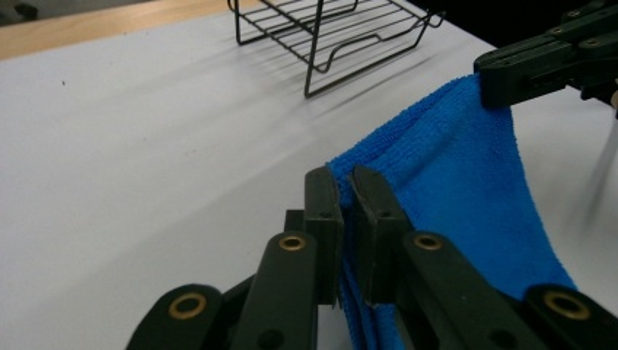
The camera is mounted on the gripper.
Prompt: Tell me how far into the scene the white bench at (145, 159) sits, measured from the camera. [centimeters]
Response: Approximately 23 centimetres

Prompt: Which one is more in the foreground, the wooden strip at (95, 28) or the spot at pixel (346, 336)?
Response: The spot at pixel (346, 336)

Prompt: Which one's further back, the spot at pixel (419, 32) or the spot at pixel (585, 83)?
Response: The spot at pixel (419, 32)

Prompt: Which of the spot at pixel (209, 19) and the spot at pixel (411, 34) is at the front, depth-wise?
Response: The spot at pixel (209, 19)

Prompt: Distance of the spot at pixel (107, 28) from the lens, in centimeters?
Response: Approximately 35 centimetres

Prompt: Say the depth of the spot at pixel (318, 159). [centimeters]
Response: Approximately 25 centimetres

